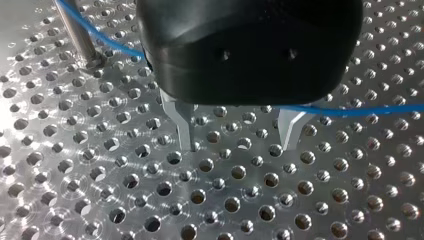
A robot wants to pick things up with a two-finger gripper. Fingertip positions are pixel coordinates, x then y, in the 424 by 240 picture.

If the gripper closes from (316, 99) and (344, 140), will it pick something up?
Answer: Yes

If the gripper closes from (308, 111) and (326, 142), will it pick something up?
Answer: Yes

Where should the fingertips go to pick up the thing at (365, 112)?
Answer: [[311, 89], [363, 142]]

